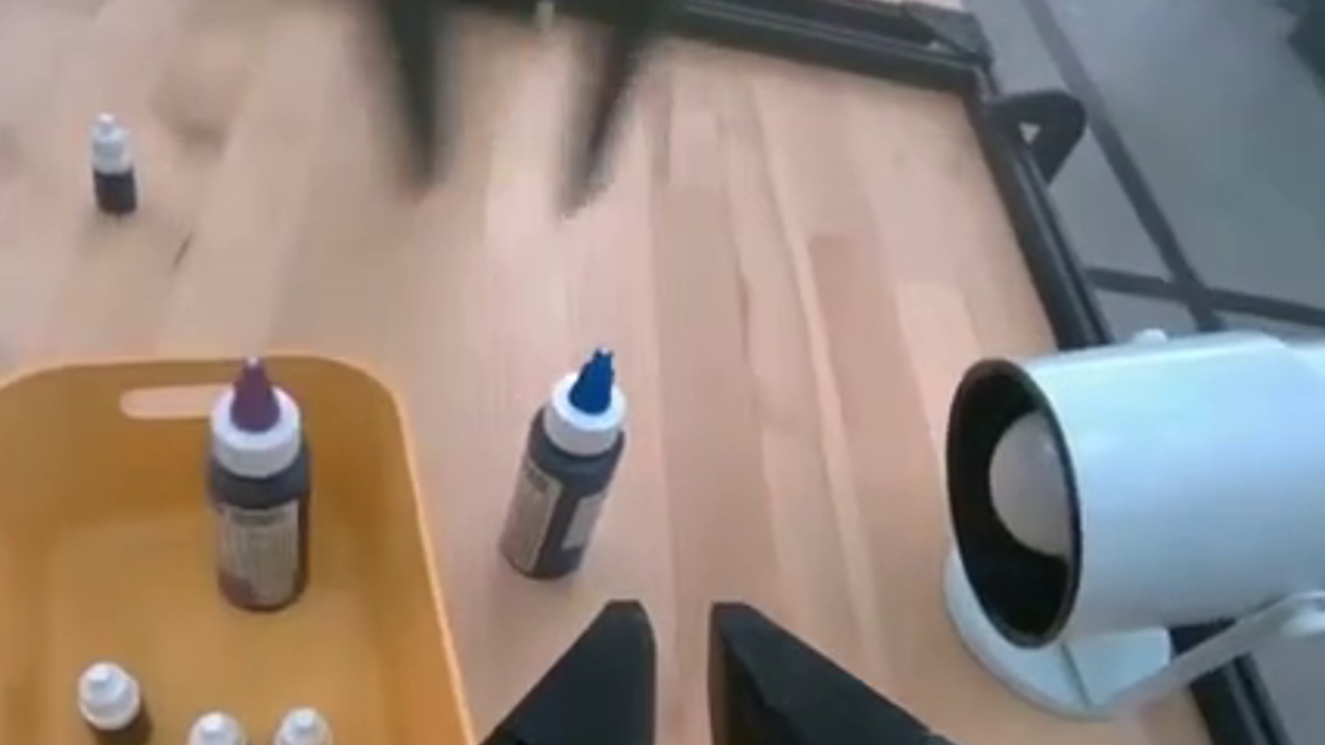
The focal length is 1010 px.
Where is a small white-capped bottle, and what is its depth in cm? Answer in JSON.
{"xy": [113, 709], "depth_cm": 31.7}
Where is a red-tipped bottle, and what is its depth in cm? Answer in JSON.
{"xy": [259, 473], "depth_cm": 32.1}
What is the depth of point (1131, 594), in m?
0.34
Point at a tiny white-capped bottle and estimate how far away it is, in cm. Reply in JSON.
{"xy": [215, 743], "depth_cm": 31.4}
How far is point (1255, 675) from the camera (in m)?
0.44
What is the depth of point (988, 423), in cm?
39.5
